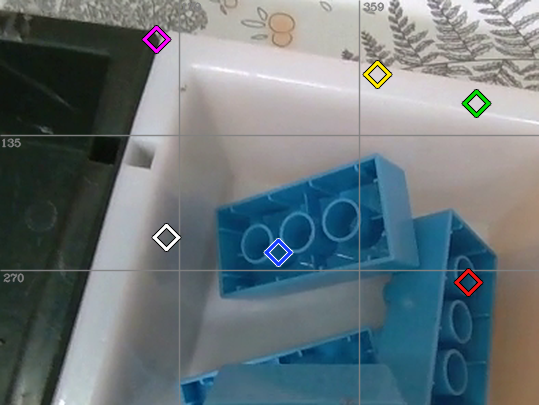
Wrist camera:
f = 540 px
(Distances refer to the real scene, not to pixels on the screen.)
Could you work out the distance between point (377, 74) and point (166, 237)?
6.7 centimeters
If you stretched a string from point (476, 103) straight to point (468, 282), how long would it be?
5.4 centimeters
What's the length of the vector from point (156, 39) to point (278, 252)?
7.0 centimeters
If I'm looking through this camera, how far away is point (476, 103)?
12.9 centimeters
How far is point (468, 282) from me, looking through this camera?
15.3 centimeters
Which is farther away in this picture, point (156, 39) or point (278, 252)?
Point (278, 252)
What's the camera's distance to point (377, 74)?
13.3 centimeters
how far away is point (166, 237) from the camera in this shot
14.0 centimeters
